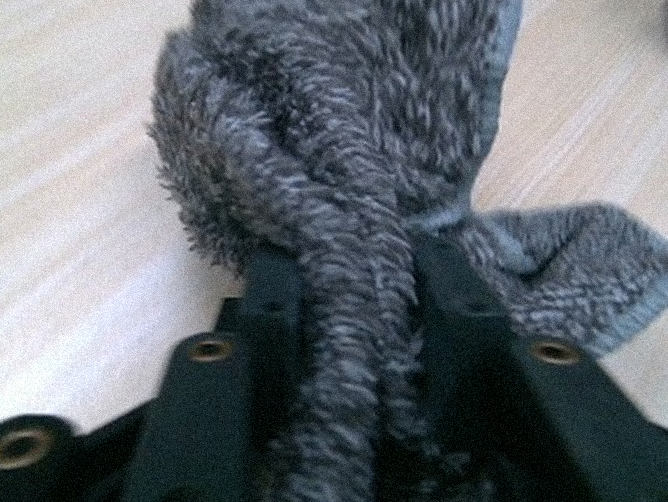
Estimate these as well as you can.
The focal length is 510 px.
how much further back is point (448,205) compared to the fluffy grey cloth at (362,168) About 29 millimetres
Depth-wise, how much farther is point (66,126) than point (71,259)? About 30 millimetres
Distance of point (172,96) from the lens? About 116 millimetres
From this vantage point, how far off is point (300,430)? About 81 millimetres
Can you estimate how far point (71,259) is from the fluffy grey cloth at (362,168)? About 103 millimetres
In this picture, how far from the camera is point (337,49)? About 110 millimetres
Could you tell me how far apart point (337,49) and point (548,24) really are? About 202 millimetres
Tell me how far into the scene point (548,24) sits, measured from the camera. About 263 millimetres
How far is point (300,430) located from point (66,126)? About 155 millimetres
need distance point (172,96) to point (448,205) About 71 millimetres
